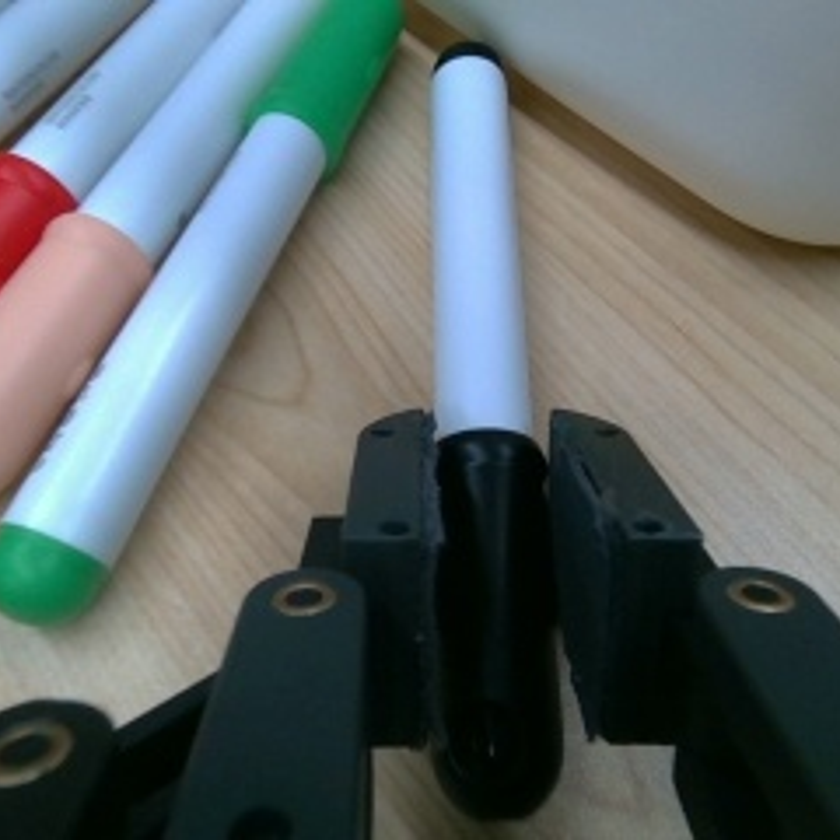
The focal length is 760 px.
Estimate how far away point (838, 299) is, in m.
0.141
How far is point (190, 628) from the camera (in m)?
0.105
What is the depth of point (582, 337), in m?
0.133
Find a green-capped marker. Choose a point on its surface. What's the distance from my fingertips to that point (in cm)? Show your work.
Where the fingertips would meet: pixel (485, 464), depth: about 11.2 cm
Green-capped marker: pixel (85, 495), depth: about 10.0 cm
Ahead = object depth - fingertip depth = 10.0 - 11.2 = -1.2 cm
Right of the fingertips: about -5.4 cm
Down from the fingertips: about 0.3 cm
Distance = sqrt(ahead^2 + right^2 + down^2) = sqrt((-1.2)^2 + (-5.4)^2 + 0.3^2) = 5.5 cm
